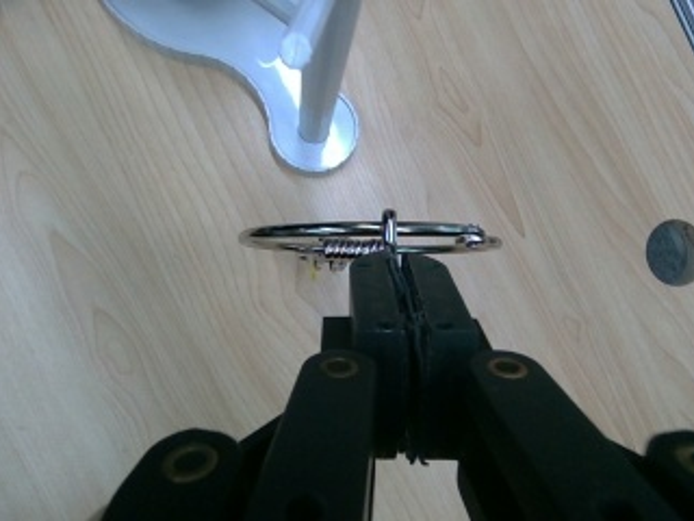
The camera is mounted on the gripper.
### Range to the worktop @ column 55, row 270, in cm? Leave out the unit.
29.3

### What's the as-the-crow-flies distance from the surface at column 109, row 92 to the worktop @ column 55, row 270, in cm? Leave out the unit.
11.8

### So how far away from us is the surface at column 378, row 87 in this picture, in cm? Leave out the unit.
32.3

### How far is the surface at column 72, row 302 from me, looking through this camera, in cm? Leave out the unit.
29.4

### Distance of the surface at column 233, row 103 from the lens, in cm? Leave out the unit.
31.1

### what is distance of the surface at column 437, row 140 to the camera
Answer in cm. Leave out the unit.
32.6

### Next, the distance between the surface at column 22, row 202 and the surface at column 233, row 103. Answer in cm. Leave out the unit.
14.5

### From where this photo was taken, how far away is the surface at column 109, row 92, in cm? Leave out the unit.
30.3

